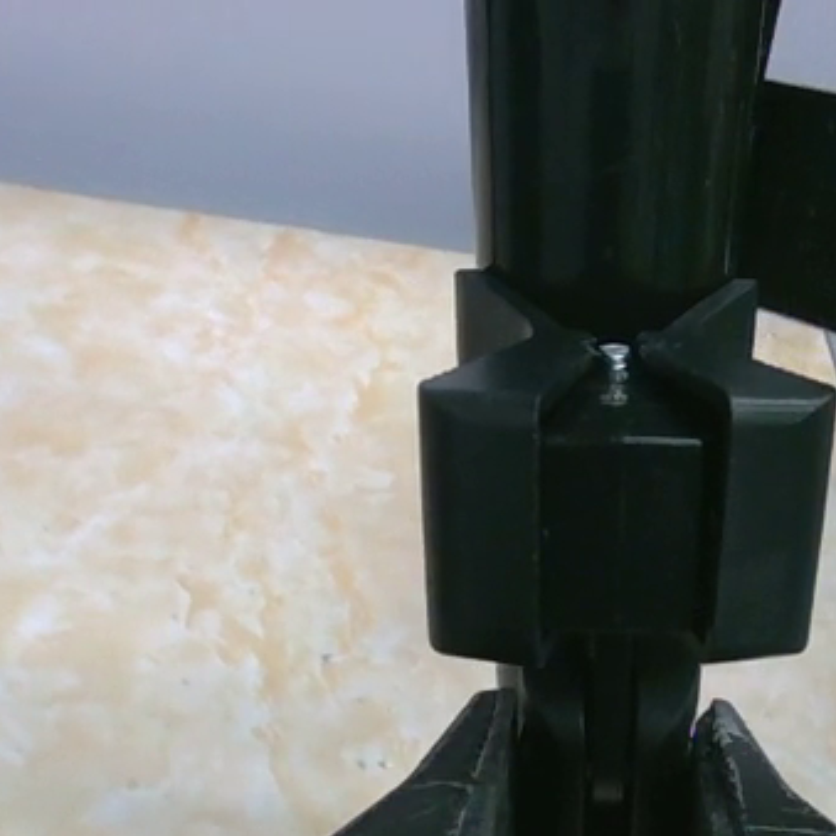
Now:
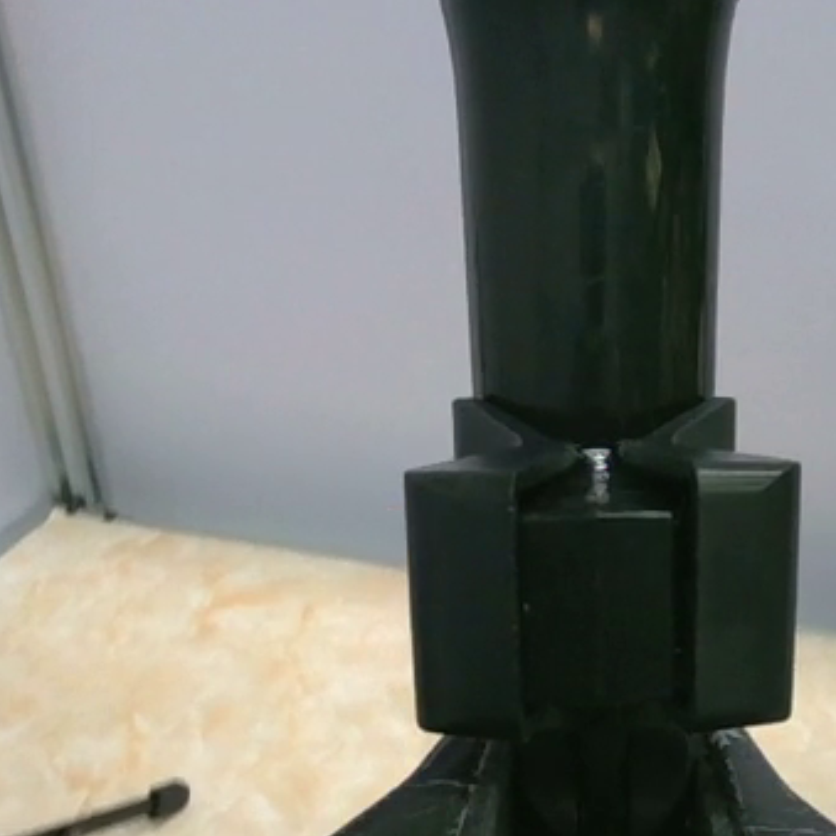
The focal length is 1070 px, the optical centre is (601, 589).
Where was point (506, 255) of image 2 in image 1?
moved
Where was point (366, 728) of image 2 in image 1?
[4, 349]
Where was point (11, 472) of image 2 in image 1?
out of view
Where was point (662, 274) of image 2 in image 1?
moved
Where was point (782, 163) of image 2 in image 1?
out of view
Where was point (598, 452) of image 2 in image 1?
moved
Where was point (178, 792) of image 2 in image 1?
out of view
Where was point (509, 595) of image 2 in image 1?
moved
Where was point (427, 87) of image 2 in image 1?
out of view
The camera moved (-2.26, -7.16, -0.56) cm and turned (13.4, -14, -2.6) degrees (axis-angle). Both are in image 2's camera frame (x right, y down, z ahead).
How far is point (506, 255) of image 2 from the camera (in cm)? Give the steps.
Same point in image 1: it moved, so can't triangulate
Estimated depth ≈ 10.7 cm
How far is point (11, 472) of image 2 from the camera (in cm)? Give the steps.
Same point in image 1: out of view, so can't triangulate
Estimated depth ≈ 72.8 cm
